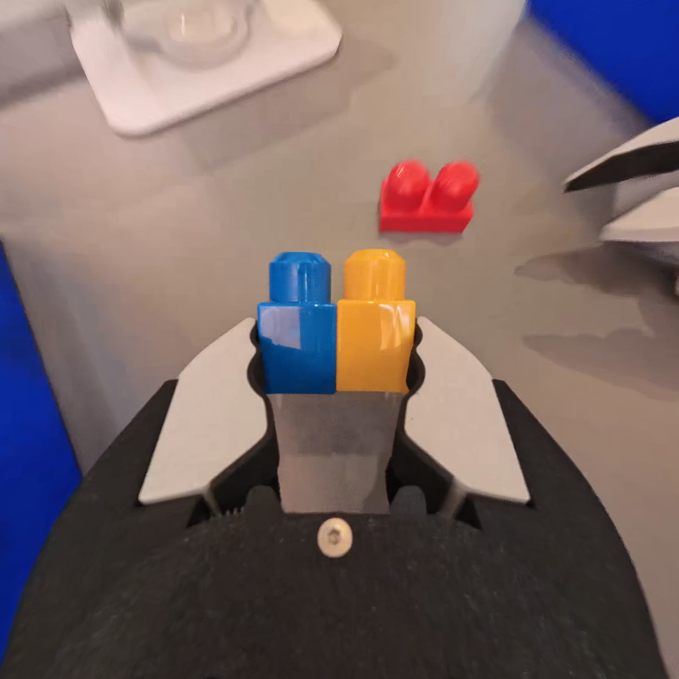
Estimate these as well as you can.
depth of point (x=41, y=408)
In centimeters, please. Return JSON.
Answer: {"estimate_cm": 16.7}
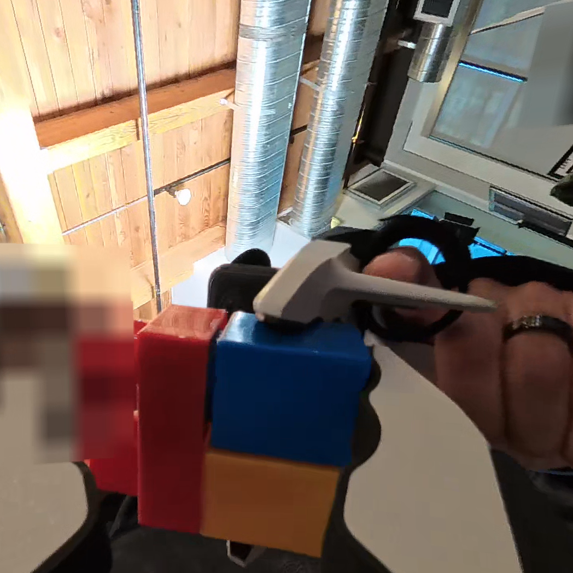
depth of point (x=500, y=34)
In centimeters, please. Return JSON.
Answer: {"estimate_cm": 502.5}
